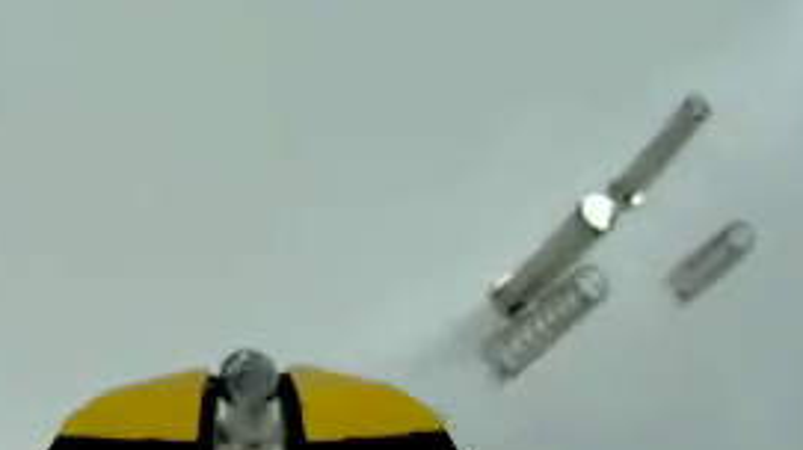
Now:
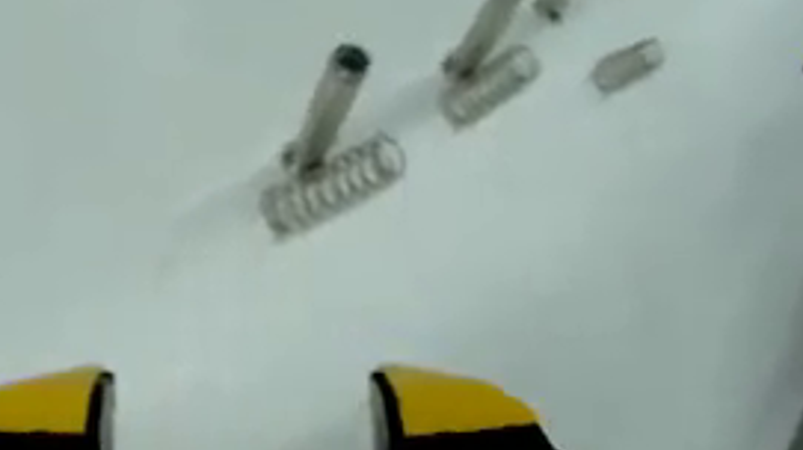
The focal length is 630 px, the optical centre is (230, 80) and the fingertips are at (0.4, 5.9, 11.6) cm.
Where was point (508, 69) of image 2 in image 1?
[572, 294]
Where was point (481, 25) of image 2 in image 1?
[544, 259]
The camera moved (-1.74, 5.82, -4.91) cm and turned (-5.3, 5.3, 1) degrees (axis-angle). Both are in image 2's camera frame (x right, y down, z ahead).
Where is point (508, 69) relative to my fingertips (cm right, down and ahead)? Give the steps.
Same point in image 1: (572, 294)
Lens distortion: too large to triangulate
Estimated depth: about 25.4 cm
Right of the camera: about 12.0 cm
Down from the camera: about -0.5 cm
Offset = (right, down, depth) - fingertips = (12.0, -0.5, 25.4) - (0.4, 5.9, 11.6) = (11.6, -6.4, 13.8) cm
Between the fingers? no
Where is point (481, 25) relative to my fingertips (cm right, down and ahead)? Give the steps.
Same point in image 1: (544, 259)
Lens distortion: too large to triangulate
Estimated depth: about 23.1 cm
Right of the camera: about 9.7 cm
Down from the camera: about -2.1 cm
Offset = (right, down, depth) - fingertips = (9.7, -2.1, 23.1) - (0.4, 5.9, 11.6) = (9.3, -8.0, 11.5) cm
Between the fingers? no
